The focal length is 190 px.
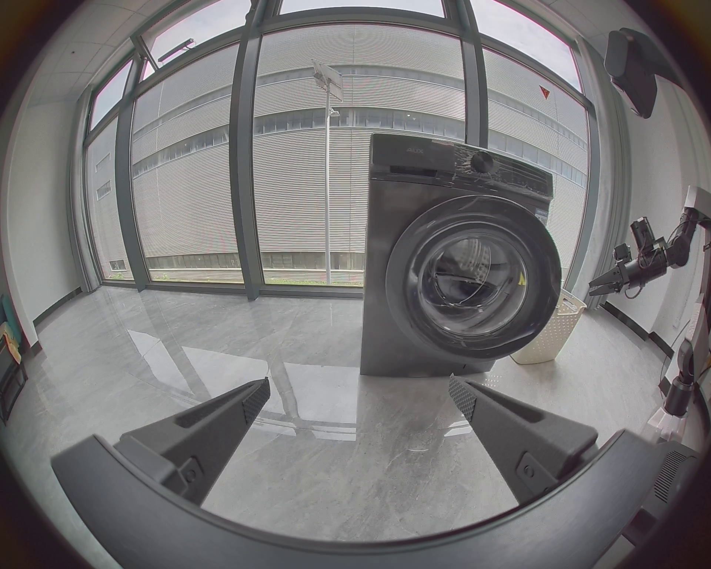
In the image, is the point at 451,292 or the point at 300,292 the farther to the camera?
the point at 300,292

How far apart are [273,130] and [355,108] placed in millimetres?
537

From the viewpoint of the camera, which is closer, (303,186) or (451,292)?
(451,292)

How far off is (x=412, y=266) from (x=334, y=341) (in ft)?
1.98

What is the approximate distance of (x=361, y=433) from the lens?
0.53 meters

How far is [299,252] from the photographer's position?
133.9cm

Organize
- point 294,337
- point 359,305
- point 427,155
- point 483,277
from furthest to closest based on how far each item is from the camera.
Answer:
point 359,305, point 294,337, point 483,277, point 427,155

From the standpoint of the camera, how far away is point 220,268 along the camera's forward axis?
1.39 metres

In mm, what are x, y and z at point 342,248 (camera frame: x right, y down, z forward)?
(-93, -249, 1317)

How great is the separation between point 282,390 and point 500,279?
0.88 metres

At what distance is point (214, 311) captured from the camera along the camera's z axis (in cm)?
114.4

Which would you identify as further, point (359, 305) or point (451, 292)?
point (359, 305)

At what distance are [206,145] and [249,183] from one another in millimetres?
511

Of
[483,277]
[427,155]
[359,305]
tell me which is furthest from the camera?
[359,305]

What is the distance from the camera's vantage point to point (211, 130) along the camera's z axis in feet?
3.02

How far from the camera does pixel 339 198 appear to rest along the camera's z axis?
46.02 inches

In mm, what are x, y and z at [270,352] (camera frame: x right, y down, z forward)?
(-411, 331, 854)

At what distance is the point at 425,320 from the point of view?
0.59m

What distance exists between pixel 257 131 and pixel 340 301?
1296mm

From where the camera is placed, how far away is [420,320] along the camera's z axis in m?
0.59

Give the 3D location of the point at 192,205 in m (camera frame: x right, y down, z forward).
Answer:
(-1.286, -0.624, 1.159)

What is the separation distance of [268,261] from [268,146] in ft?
2.65

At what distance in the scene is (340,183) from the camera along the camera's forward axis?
1.12 m
